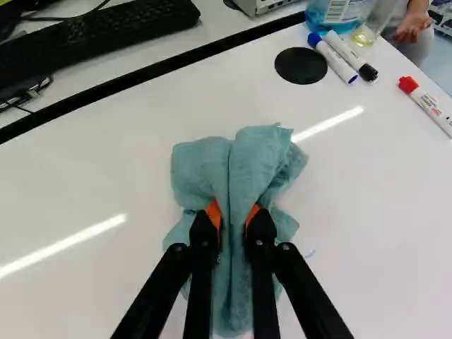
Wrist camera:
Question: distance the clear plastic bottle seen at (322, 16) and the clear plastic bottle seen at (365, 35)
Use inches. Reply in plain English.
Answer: It's about 3.5 inches.

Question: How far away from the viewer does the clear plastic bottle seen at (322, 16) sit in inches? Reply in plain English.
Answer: Around 11.4 inches.

